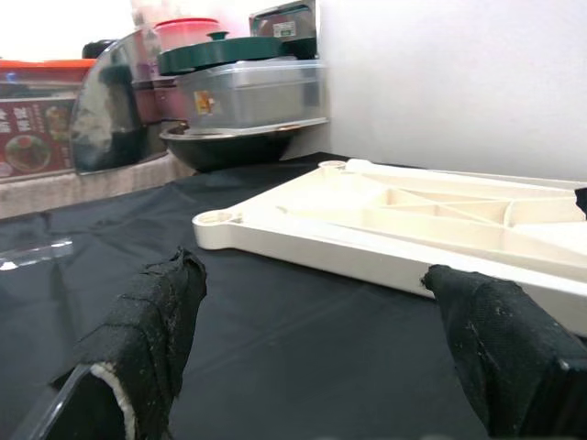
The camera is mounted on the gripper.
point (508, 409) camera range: 7.0 cm.
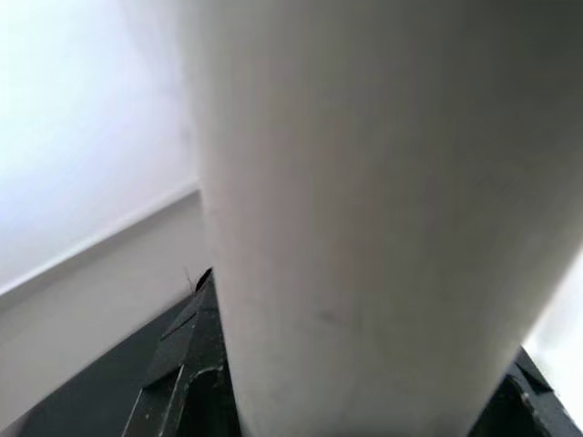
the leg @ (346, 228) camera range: 5.2 cm.
